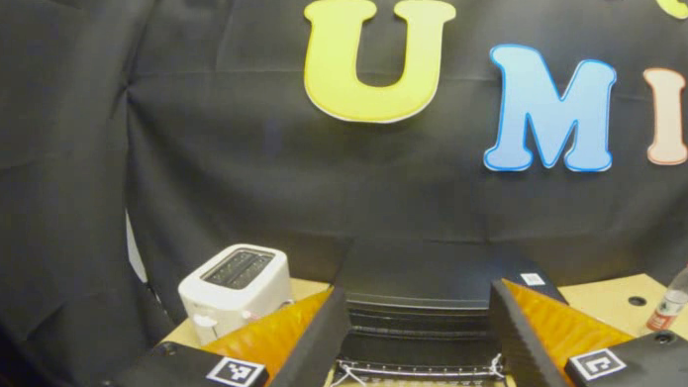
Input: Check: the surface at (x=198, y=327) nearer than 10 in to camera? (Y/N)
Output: N
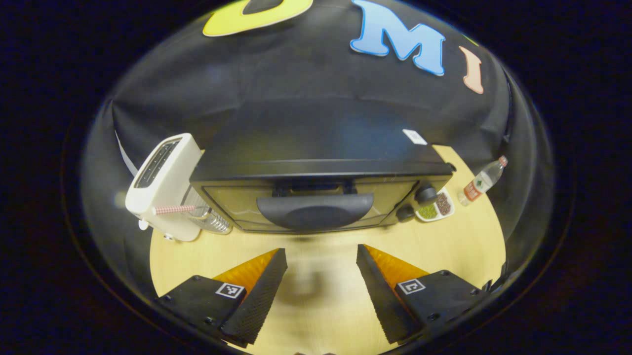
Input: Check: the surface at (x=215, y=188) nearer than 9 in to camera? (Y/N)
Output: Y
